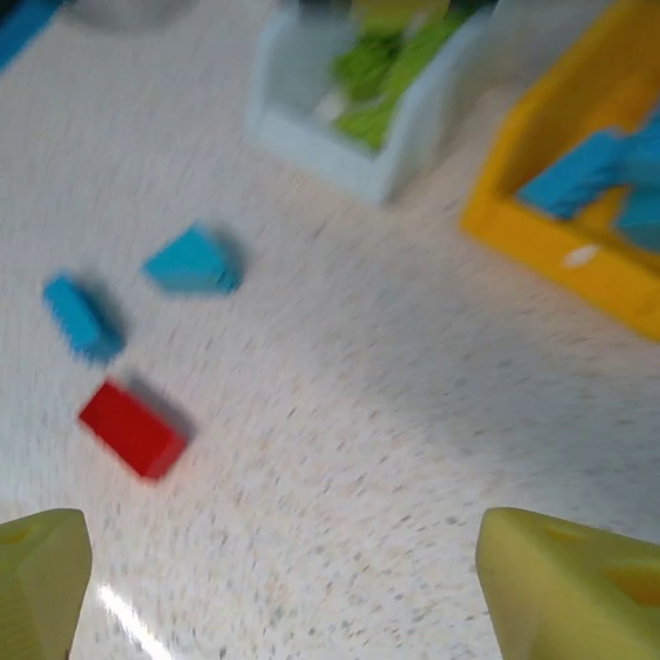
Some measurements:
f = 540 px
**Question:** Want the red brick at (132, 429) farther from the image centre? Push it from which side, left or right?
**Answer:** right

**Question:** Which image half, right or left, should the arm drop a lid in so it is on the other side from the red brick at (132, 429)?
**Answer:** right

